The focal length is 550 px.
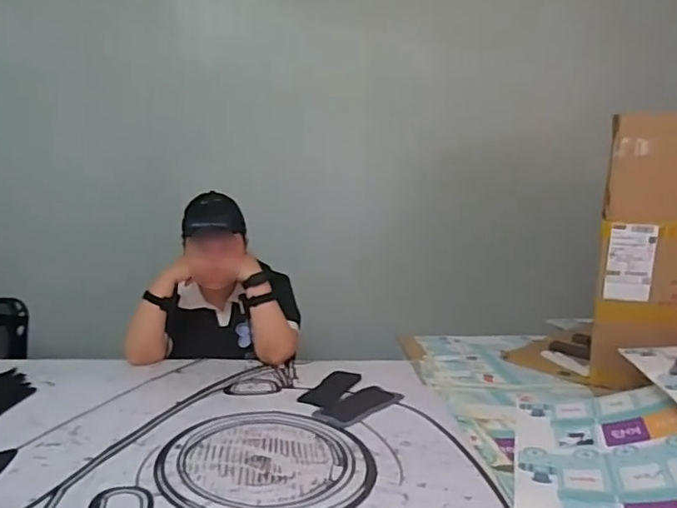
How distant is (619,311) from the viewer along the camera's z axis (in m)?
1.43

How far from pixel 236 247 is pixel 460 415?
77.5 cm

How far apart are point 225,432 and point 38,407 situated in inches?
17.69

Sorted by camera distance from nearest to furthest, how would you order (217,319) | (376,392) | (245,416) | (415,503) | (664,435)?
(415,503)
(664,435)
(245,416)
(376,392)
(217,319)

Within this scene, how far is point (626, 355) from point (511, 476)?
18.47 inches

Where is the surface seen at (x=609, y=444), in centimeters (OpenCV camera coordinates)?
(50.5, 35.6, 107.2)

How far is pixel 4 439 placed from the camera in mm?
1023

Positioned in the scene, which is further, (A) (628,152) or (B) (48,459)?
(A) (628,152)

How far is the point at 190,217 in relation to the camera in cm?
157.9

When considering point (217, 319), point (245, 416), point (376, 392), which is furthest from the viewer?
point (217, 319)

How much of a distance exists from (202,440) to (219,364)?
426 mm

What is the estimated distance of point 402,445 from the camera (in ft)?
3.58

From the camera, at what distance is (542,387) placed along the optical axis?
1.40 metres

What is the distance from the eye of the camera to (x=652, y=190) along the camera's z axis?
1.41m

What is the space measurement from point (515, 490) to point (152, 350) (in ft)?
3.21

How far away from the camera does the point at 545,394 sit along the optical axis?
1355mm

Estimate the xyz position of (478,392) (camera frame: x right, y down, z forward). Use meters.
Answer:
(0.331, 0.331, 1.347)

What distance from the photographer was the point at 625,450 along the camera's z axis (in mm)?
1042

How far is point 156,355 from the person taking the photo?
1.50 meters

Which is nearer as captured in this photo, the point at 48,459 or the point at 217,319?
the point at 48,459

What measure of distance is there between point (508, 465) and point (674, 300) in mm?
709

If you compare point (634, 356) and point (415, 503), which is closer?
point (415, 503)

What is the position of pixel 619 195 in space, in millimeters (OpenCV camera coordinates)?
(684, -144, 1407)
